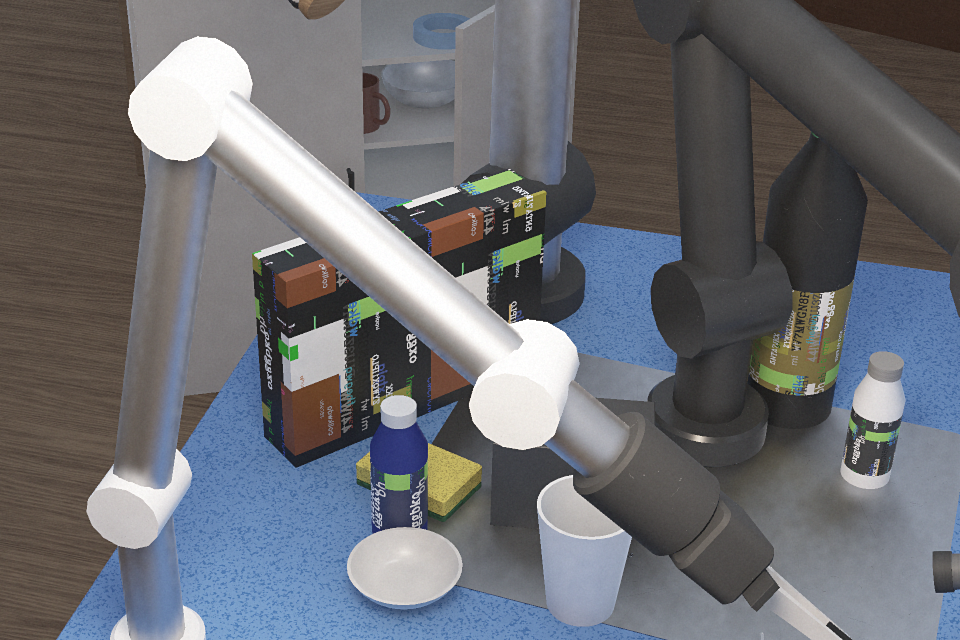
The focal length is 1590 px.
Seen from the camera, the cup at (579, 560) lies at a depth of 1.25 m.
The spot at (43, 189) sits 3.74 m from the camera.
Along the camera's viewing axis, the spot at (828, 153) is 1.41 m out.
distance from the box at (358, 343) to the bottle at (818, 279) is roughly 0.42 m
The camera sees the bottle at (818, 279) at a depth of 1.45 m.
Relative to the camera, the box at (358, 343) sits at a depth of 1.45 m.
